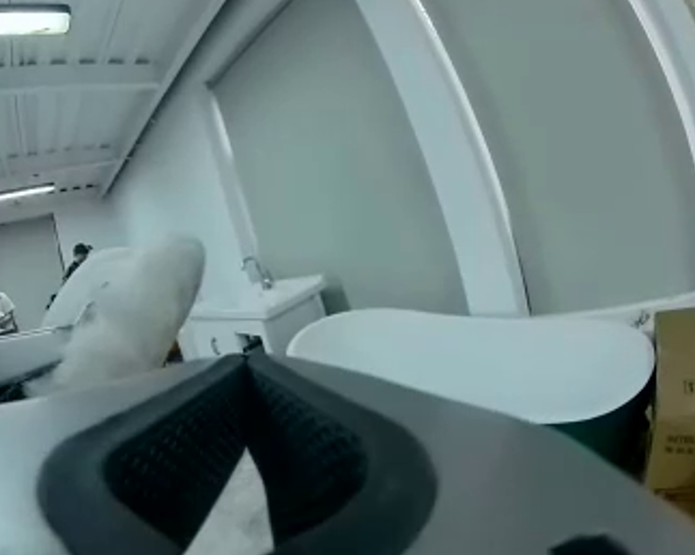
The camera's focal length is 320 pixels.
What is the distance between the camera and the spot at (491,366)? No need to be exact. 5 feet
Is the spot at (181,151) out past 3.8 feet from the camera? yes
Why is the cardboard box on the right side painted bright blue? The cardboard box on the right isn't blue; it's brown.
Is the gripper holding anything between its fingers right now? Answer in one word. No
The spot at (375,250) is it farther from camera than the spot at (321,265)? no
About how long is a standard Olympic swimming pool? An Olympic swimming pool is 50 metres long.
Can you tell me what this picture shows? A gripper's dark textured fingers point into a bright room with a freestanding bathtub, a small sink cabinet, a cardboard box and a blurry pale object on the left.
